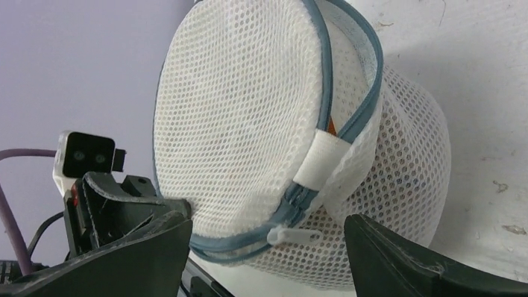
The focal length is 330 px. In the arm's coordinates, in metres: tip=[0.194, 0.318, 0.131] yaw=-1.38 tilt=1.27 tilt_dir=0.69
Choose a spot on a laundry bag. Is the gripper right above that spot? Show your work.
Laundry bag: pixel (302, 137)
Going straight down, the gripper lands at: (270, 218)
Gap right in the picture ≈ 0.021 m
Gap up in the picture ≈ 0.034 m
Picture right, in the arm's axes = (cos(yaw), sin(yaw)) = (cos(-1.38), sin(-1.38)) = (0.190, -0.982)
Picture up, in the arm's axes = (-sin(yaw), cos(yaw)) = (0.982, 0.190)
Move = gap right * picture right + gap up * picture up = 0.021 * (0.190, -0.982) + 0.034 * (0.982, 0.190) = (0.037, -0.014) m
Target = tip + move = (0.194, 0.318) + (0.037, -0.014) = (0.231, 0.304) m
Length of the move = sqrt(0.037^2 + (-0.014)^2) = 0.040 m
Lined up (within 0.02 m)? 0.040 >= 0.02, so no
